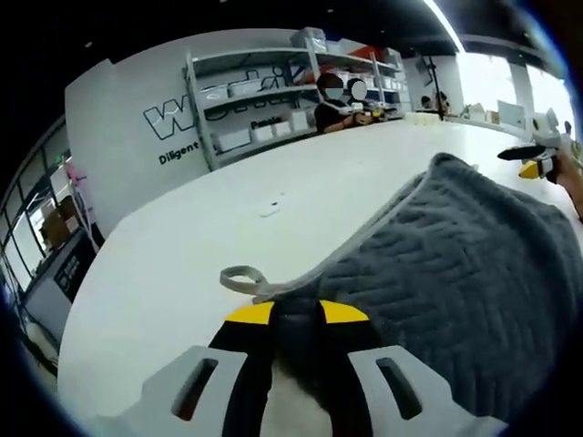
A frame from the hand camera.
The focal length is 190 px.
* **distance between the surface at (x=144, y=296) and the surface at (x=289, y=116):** 258 cm
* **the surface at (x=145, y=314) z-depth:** 15 cm
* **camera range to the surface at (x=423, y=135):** 65 cm
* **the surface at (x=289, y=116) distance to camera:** 231 cm
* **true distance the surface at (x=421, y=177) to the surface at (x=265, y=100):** 270 cm
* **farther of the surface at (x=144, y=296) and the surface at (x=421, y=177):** the surface at (x=421, y=177)
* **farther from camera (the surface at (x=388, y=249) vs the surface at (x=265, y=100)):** the surface at (x=265, y=100)
